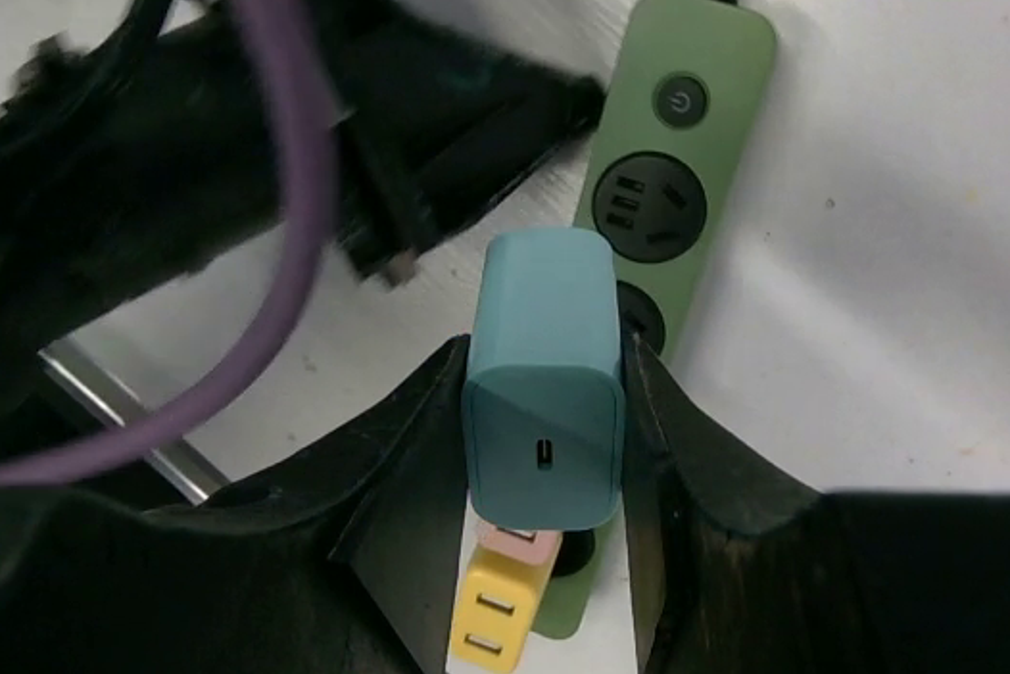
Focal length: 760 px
Suppose I rotate this shot 90° clockwise to make it portrait. Will the yellow plug at <502, 594> sit lower or higher in the frame than the power button at <680, 100>? Higher
Suppose someone mistakenly exchanged the positions of the yellow plug at <502, 594> and the power button at <680, 100>. Would the power button at <680, 100> end up on the left or right of the yellow plug at <502, 594> from this camera's view? Left
If y coordinates were measured upward from the bottom edge of the photo, which of the teal plug at <544, 386> or the power button at <680, 100> would have the larger y? The power button
